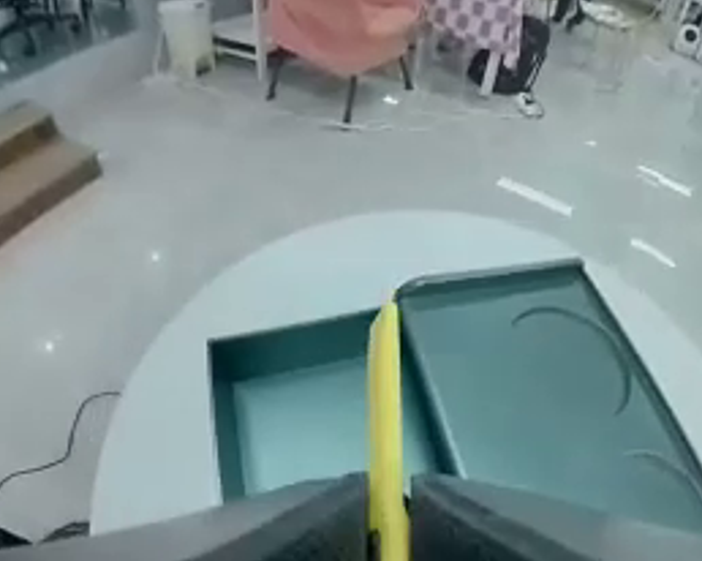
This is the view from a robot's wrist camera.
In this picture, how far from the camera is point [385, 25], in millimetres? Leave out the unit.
2616

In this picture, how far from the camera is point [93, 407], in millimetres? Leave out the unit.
1524

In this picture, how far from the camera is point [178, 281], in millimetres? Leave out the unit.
1952

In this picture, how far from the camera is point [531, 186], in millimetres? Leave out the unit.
2592

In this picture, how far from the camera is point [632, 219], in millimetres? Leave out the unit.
2437

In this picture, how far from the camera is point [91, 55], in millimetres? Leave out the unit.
2841

